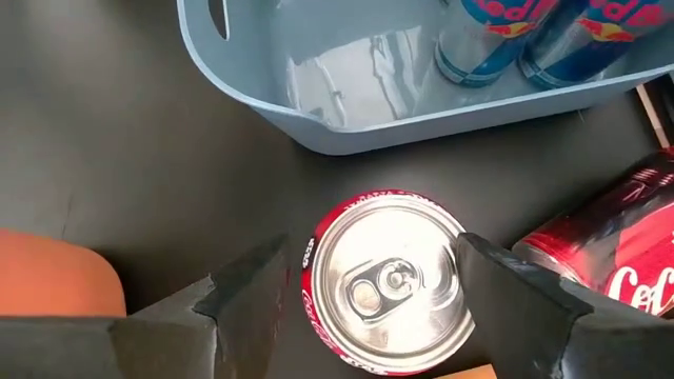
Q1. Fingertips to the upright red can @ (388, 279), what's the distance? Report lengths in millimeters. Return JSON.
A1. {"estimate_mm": 11}

